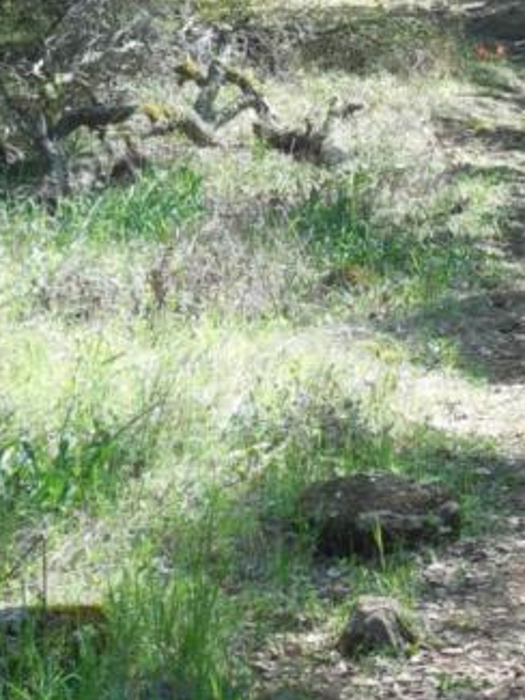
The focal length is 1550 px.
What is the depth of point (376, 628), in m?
5.117
